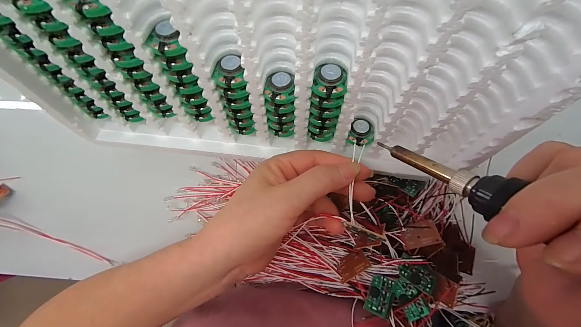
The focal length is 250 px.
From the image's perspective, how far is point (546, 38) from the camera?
0.13 meters

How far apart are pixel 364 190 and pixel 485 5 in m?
0.13

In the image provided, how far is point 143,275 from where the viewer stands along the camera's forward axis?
0.18 m

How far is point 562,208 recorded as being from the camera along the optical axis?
0.270ft

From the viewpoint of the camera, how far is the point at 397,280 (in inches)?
7.78

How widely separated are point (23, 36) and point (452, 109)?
10.54 inches

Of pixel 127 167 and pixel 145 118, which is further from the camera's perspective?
pixel 127 167

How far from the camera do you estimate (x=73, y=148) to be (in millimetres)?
363

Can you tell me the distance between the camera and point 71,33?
14.2 cm

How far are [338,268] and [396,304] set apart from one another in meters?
0.05

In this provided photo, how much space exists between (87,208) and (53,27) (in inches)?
14.19

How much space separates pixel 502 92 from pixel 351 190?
0.12 metres

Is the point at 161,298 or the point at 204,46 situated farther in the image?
the point at 161,298

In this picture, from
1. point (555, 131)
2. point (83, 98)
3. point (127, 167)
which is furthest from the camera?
point (127, 167)

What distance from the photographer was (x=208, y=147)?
9.13 inches

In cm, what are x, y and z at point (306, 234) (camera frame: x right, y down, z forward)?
(1.6, 6.8, 23.6)

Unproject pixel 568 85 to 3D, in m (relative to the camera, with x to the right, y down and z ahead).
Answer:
(0.135, -0.038, 0.119)

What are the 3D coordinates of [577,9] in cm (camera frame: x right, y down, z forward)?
(13.4, -7.2, 11.5)

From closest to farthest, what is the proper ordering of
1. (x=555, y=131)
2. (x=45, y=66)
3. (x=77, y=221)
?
(x=45, y=66) → (x=555, y=131) → (x=77, y=221)

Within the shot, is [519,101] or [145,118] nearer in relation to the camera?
[519,101]

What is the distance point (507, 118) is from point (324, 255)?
0.17 meters

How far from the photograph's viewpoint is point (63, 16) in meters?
0.13

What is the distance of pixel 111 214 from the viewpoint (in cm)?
43.0
